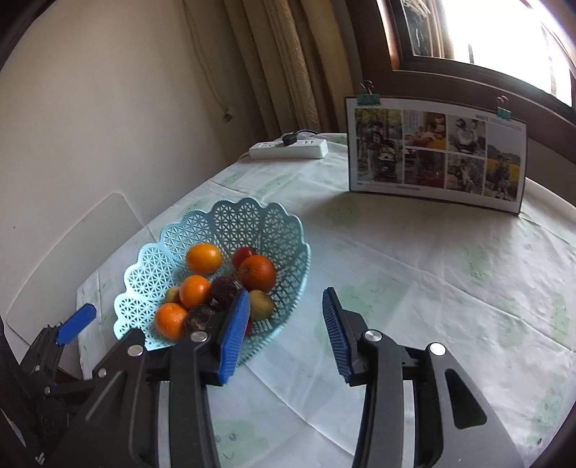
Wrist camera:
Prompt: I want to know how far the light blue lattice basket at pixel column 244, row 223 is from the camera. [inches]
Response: about 10.6 inches

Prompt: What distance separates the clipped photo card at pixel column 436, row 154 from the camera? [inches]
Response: about 9.3 inches

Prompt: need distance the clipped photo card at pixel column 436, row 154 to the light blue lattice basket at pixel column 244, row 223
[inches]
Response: about 10.8 inches

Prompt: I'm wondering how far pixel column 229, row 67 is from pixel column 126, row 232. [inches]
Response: about 27.6 inches

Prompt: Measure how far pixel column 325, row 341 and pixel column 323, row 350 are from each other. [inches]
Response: about 0.3 inches

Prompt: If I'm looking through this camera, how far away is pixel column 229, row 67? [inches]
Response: about 24.7 inches

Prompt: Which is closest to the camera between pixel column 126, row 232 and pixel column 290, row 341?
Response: pixel column 290, row 341

